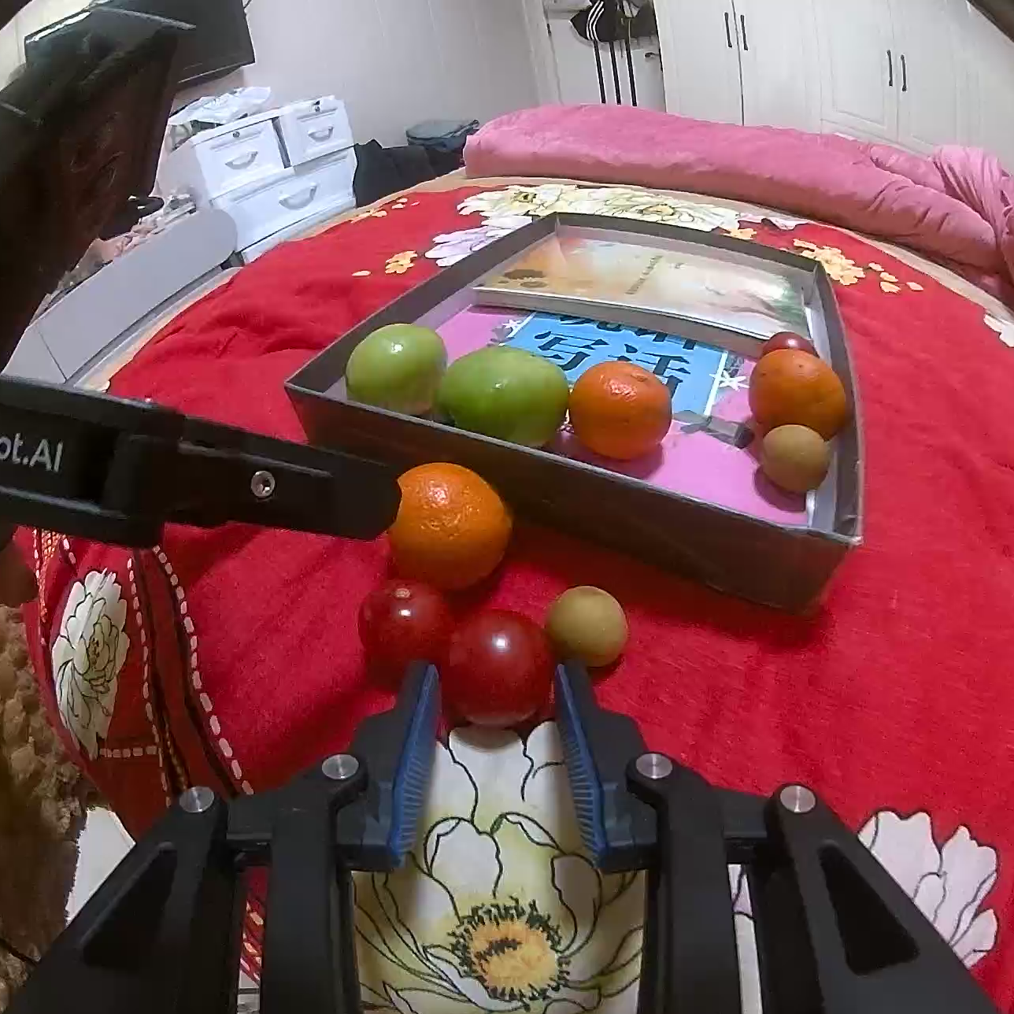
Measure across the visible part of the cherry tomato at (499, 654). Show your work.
Physical size ~ 3.1 cm
Edges: (490, 726), (505, 610)
Size in pixels = sqrt((505 - 490)**2 + (726 - 610)**2) = 117 px
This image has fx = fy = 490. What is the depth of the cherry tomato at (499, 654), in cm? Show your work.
Distance = focal length * physical size / size in pixels = 490 * 3.1 / 117 = 13.0 cm
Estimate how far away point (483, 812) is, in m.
0.113
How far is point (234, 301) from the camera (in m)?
0.359
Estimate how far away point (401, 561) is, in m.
0.144
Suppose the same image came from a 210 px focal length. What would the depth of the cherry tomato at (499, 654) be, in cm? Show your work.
Distance = focal length * physical size / size in pixels = 210 * 3.1 / 117 = 5.6 cm
